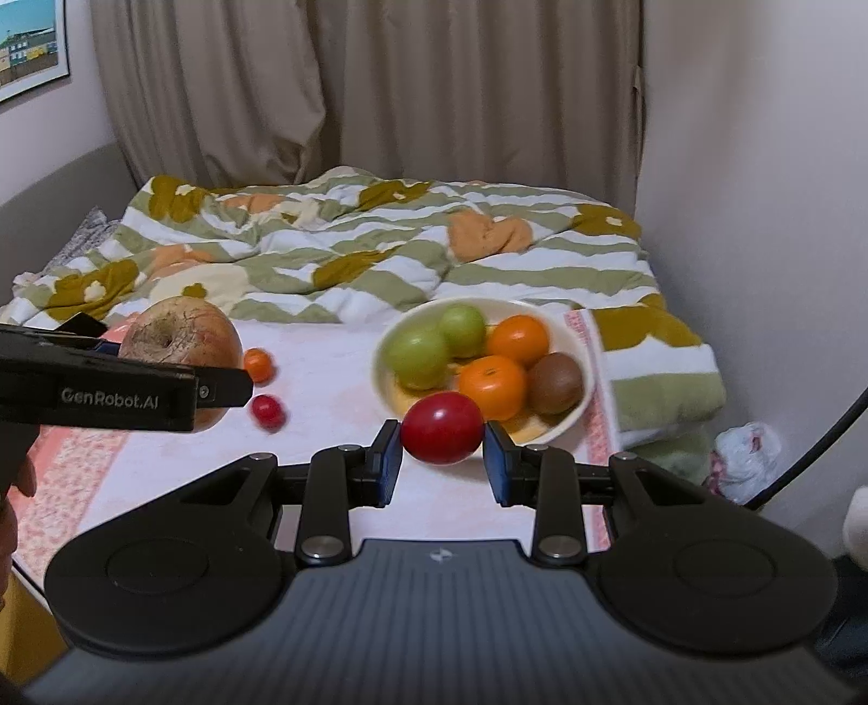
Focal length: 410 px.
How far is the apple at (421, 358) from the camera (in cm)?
36.4
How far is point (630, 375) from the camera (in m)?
0.517
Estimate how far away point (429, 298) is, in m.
0.833
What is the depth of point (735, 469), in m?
0.547
